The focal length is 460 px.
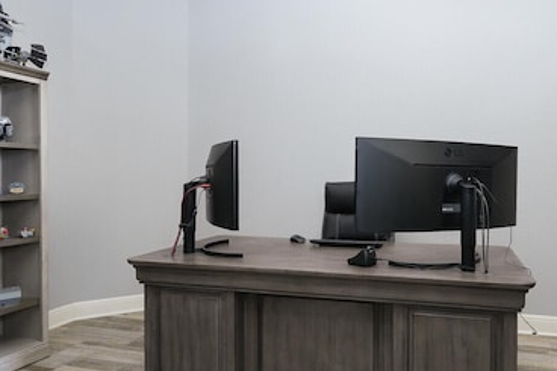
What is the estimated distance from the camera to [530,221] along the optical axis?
3.16m

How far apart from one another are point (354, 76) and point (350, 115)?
32cm

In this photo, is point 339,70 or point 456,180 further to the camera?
point 339,70

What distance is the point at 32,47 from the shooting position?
325 cm

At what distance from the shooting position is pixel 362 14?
3634 mm

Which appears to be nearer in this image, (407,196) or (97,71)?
(407,196)

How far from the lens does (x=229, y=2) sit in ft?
13.5

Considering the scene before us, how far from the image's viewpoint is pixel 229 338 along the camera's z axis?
204 centimetres

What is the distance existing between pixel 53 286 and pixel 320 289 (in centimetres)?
272

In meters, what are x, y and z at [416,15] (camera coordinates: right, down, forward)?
(1.08, -1.31, 3.45)

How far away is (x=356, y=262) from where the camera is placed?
1.95 m

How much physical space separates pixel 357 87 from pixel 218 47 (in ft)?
4.35

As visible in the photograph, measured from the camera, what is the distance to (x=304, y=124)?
3859mm

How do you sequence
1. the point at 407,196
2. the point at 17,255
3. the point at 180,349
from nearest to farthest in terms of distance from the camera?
1. the point at 407,196
2. the point at 180,349
3. the point at 17,255

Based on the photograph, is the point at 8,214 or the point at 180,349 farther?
the point at 8,214

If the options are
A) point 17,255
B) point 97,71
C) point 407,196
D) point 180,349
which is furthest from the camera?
point 97,71

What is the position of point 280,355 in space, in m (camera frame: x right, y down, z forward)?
(0.02, 0.74, 2.07)

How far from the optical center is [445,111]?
338 centimetres

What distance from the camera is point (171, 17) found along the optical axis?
4.22 m

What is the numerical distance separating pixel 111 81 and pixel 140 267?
235cm

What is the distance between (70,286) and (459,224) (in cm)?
324

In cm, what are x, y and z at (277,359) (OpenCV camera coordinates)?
(1, 76, 208)

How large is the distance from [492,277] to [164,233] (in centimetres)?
318
